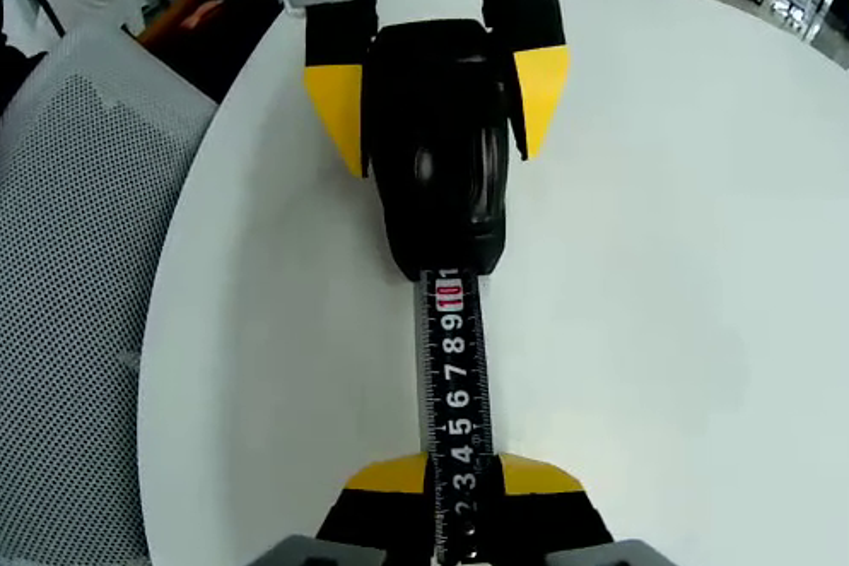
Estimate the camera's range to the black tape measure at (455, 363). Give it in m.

0.126 m

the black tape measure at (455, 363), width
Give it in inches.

0.9 in

